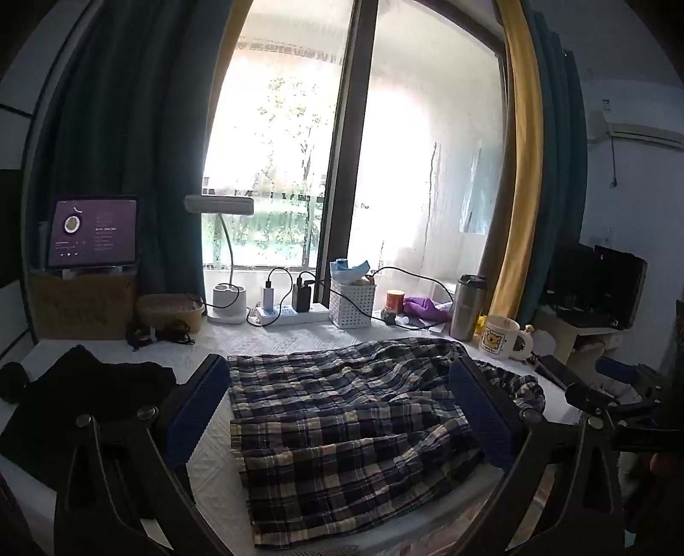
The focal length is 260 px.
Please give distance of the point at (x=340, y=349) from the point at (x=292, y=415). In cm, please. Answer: 25.1 cm
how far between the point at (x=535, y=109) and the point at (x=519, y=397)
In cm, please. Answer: 101.9 cm
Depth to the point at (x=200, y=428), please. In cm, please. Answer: 7.6 cm
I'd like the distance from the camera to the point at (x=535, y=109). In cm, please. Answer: 63.4 cm
